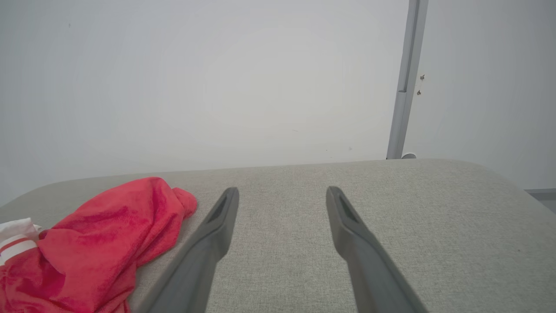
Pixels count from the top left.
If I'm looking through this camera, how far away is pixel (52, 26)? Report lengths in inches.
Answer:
19.2 in.
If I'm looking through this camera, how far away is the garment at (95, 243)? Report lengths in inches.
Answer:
8.7 in.
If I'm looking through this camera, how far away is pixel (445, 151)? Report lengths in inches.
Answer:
26.1 in.
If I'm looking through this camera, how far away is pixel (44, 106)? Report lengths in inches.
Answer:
23.1 in.
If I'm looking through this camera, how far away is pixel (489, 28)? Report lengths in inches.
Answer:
20.0 in.
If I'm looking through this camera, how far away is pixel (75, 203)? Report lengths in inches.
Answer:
16.4 in.
